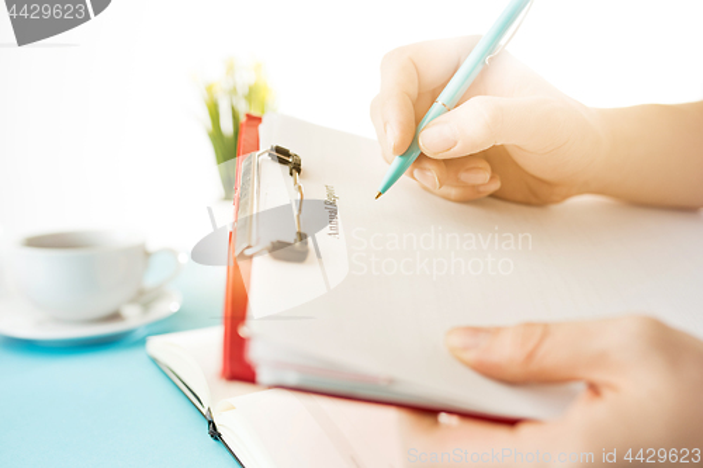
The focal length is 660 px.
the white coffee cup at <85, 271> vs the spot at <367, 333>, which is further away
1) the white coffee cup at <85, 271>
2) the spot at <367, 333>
1

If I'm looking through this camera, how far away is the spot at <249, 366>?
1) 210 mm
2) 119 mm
1

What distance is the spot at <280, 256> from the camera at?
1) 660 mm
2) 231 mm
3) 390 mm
2

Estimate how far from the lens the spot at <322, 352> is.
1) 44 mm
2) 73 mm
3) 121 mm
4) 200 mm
4

